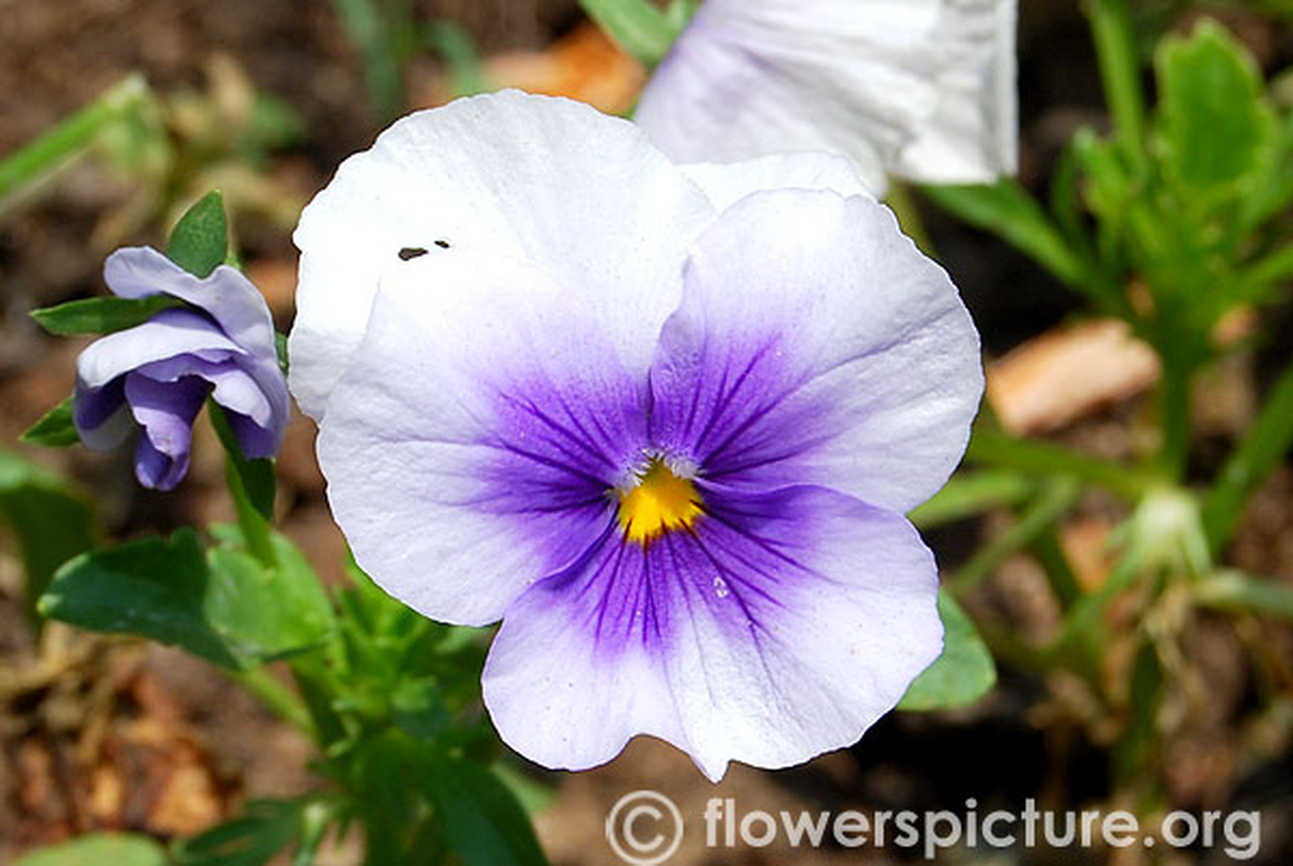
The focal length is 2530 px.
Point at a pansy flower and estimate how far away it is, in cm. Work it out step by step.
Pixel: (634, 423)
Opposite edges: (343, 164), (912, 675)
Size in the image = sqrt((912 - 343)^2 + (675 - 164)^2) = 765 px
Real size ≈ 5.9 cm
Distance from the camera = focal length * real size / size in the image = 2530 * 5.9 / 765 = 19.5 cm
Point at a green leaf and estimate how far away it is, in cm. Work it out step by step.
Pixel: (195, 599)
Opposite edges: (52, 584), (330, 612)
Size in the image = sqrt((330 - 52)^2 + (612 - 584)^2) = 279 px
Real size ≈ 2.6 cm
Distance from the camera = focal length * real size / size in the image = 2530 * 2.6 / 279 = 23.6 cm
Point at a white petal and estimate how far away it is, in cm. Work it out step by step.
Pixel: (498, 212)
Opposite edges: (304, 255), (697, 190)
Size in the image = sqrt((697 - 304)^2 + (255 - 190)^2) = 398 px
Real size ≈ 3.1 cm
Distance from the camera = focal length * real size / size in the image = 2530 * 3.1 / 398 = 19.7 cm
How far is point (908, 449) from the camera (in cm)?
19.6
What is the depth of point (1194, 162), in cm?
29.5
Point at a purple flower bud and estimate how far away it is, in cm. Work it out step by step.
Pixel: (182, 367)
Opposite edges: (136, 475), (240, 274)
Size in the image = sqrt((240 - 136)^2 + (475 - 274)^2) = 226 px
Real size ≈ 1.8 cm
Distance from the camera = focal length * real size / size in the image = 2530 * 1.8 / 226 = 20.2 cm
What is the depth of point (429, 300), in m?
0.189
